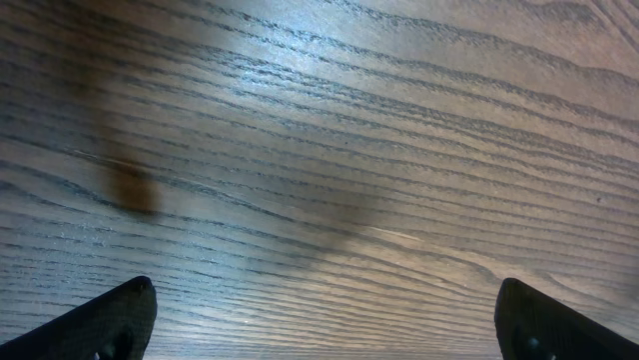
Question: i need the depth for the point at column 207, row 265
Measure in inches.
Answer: Depth: 5 inches.

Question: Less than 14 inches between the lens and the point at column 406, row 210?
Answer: yes

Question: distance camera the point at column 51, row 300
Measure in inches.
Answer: About 5 inches from the camera.

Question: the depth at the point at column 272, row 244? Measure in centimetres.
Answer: The point at column 272, row 244 sits about 13 centimetres away.

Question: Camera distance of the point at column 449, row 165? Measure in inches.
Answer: Maybe 6 inches.

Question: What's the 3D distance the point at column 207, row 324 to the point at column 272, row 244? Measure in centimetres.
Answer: roughly 5 centimetres

